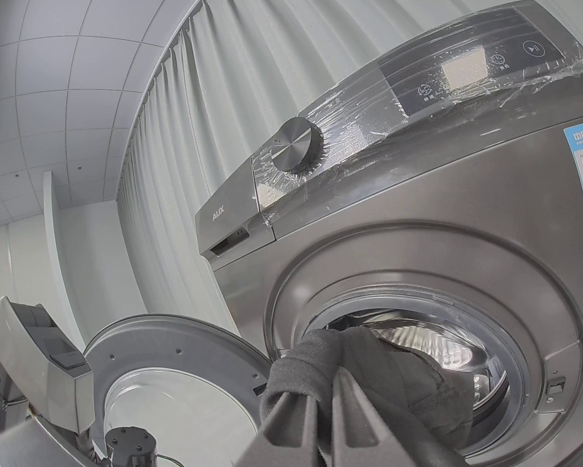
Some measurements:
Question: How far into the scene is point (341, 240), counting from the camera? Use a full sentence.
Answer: The range from the camera to point (341, 240) is 0.22 m.

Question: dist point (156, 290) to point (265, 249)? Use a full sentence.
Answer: Measured point to point, point (156, 290) and point (265, 249) are 2.87 m apart.

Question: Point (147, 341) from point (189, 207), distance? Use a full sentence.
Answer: The distance separating point (147, 341) and point (189, 207) is roughly 1.32 m.

